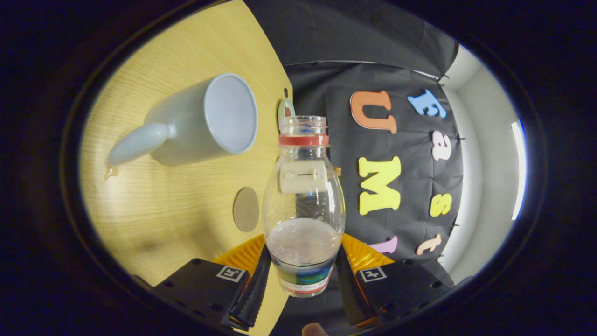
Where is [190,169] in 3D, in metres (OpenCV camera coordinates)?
(-0.160, -0.007, 0.174)

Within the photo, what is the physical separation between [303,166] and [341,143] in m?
0.76

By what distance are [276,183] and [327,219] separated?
1.65 inches

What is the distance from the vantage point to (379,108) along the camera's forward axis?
810mm

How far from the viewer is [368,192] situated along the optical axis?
2.619 ft

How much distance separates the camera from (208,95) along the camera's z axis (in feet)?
0.28

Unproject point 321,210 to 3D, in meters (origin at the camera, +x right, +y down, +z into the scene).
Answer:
(0.012, 0.026, 0.093)

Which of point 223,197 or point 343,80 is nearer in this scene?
point 223,197

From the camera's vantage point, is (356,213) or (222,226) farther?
(356,213)

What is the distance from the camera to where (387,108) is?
2.658ft

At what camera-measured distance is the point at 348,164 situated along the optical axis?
2.622ft

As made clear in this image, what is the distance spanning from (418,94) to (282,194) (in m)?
1.41

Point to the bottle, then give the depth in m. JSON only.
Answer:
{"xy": [303, 200], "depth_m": 0.092}

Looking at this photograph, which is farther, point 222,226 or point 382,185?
point 382,185

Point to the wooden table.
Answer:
(163, 210)

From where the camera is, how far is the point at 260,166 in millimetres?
397

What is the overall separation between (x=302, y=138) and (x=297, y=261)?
9.8 cm

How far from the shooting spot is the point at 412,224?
0.79 metres

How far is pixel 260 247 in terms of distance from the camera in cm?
11.0
